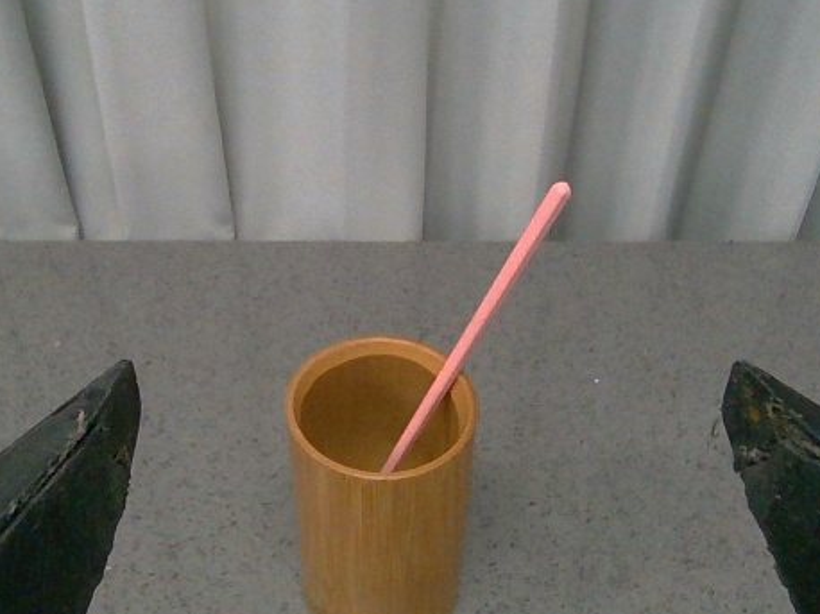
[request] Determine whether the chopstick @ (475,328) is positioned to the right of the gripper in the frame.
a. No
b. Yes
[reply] b
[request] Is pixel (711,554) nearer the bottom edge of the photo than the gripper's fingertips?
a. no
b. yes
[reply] b
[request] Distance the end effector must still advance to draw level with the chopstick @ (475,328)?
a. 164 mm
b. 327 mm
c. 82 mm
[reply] a
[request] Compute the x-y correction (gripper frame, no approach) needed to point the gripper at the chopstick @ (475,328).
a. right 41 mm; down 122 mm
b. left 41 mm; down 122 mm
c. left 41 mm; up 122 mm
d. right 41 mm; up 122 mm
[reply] a
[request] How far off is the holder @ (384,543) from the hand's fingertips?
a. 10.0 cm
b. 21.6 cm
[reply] b
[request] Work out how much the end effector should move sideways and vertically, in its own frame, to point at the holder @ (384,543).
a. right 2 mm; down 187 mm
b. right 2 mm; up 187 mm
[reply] a
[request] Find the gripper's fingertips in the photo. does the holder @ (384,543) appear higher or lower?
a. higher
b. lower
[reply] b
